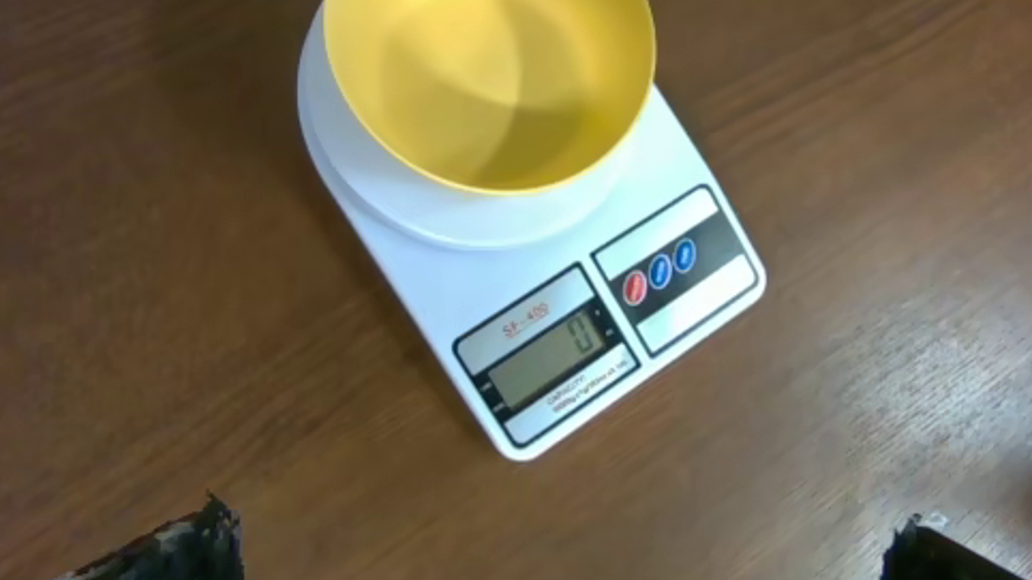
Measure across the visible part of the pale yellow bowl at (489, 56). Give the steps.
Actual size ~ 11.8 cm
Edge pixels: (328, 62), (654, 62)
Apparent size = 654 - 328 = 326 px
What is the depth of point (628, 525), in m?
0.325
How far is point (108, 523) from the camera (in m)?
0.279
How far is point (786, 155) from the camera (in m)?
0.365
